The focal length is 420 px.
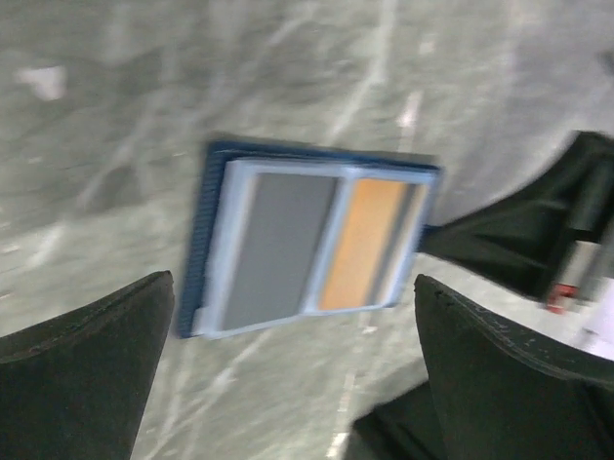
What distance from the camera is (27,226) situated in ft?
0.50

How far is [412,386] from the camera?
1.363 feet

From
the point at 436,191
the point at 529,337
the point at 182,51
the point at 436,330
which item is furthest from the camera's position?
the point at 436,191

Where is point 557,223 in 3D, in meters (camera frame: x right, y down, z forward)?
(0.149, -0.004, 0.248)

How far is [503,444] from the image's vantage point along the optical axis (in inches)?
3.18

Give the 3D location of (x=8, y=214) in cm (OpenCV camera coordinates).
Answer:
(-10.6, -0.5, 14.8)

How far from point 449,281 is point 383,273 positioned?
11.6cm

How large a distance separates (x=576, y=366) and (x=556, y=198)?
0.20 metres

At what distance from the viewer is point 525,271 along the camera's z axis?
26.4 centimetres

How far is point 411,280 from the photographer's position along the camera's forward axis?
0.32m

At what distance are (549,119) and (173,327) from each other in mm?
318

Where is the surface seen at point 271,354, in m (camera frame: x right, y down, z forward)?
(-0.022, 0.079, 0.268)

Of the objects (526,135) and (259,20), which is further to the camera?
(526,135)

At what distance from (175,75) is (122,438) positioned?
124 mm

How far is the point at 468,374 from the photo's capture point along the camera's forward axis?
98 millimetres

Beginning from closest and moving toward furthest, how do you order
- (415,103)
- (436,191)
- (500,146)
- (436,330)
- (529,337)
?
1. (529,337)
2. (436,330)
3. (415,103)
4. (436,191)
5. (500,146)

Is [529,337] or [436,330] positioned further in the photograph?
[436,330]

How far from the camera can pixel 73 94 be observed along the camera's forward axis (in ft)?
0.47

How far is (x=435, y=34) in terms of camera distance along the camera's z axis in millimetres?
225

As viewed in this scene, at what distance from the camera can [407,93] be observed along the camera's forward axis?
232 millimetres

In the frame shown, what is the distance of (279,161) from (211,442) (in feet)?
0.64

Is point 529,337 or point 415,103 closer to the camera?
point 529,337

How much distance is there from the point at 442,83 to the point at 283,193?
0.392ft
